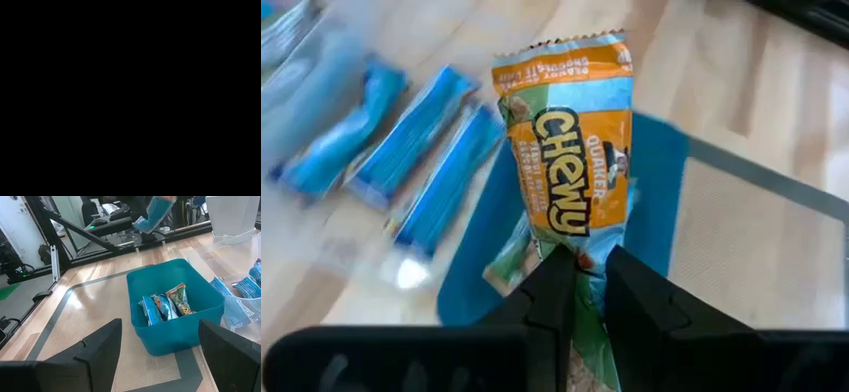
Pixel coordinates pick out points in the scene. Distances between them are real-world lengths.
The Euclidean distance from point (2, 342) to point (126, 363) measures 302 millimetres.
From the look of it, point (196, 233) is 679 millimetres from the camera.
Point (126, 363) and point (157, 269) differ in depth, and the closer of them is point (126, 363).
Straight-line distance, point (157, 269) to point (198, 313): 185 millimetres.
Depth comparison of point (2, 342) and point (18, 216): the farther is point (18, 216).
